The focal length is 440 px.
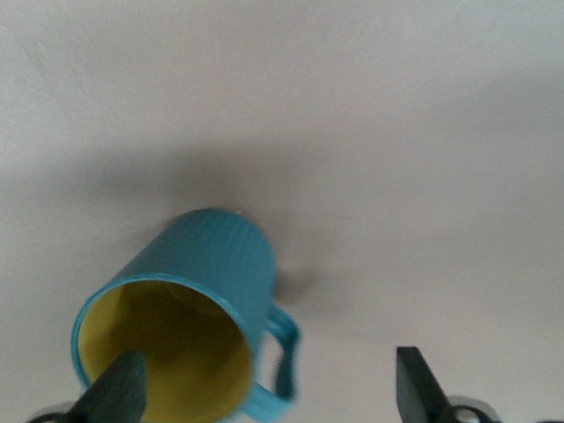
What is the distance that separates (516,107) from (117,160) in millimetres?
223

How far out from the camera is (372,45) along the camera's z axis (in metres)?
0.222

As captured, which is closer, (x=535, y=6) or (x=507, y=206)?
(x=535, y=6)

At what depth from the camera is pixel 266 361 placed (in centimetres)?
27.8

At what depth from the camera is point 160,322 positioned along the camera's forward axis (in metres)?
0.248

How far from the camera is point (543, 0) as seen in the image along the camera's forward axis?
207mm

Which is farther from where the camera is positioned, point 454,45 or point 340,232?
point 340,232

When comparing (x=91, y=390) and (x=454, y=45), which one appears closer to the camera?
(x=91, y=390)

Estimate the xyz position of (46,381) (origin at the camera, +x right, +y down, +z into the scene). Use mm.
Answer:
(-166, 120, 315)

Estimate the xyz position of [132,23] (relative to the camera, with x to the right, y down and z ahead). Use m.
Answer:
(-0.079, -0.100, 0.229)

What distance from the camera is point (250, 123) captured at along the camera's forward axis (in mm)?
241

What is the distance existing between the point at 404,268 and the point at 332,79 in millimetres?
118

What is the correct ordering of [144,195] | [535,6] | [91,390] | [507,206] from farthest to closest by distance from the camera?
[144,195] → [507,206] → [535,6] → [91,390]

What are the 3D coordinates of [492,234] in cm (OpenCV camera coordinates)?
(12.1, 1.3, 24.6)

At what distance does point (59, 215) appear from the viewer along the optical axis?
27.1 centimetres

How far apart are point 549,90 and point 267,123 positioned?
0.151 meters

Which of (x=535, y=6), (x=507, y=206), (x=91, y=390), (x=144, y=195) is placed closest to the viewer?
(x=91, y=390)

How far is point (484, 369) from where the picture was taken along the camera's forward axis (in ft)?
0.895

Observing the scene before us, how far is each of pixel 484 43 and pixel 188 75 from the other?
15.6 centimetres

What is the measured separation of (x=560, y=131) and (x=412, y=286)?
11.8 centimetres

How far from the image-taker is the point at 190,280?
0.176m

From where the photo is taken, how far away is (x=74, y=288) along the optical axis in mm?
289
